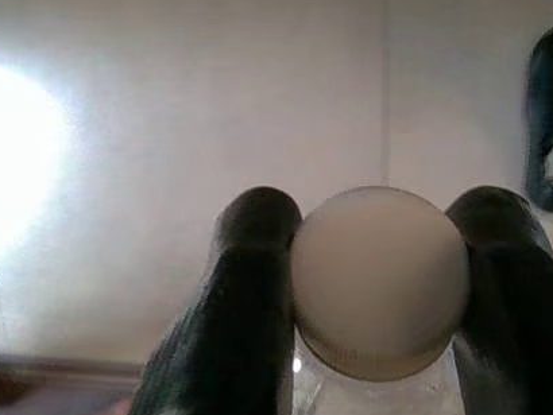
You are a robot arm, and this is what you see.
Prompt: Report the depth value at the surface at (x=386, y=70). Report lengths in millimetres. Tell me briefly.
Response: The estimated depth of the surface at (x=386, y=70) from the camera is 606 mm.

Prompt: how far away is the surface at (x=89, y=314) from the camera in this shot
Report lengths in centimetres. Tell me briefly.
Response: The estimated depth of the surface at (x=89, y=314) from the camera is 81.3 cm.

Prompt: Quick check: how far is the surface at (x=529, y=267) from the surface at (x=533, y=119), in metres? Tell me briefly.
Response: A string stretched from the surface at (x=529, y=267) to the surface at (x=533, y=119) would measure 0.558 m.

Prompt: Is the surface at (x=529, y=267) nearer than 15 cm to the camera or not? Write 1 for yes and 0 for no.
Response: 1

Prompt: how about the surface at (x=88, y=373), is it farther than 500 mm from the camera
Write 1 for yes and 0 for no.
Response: 1

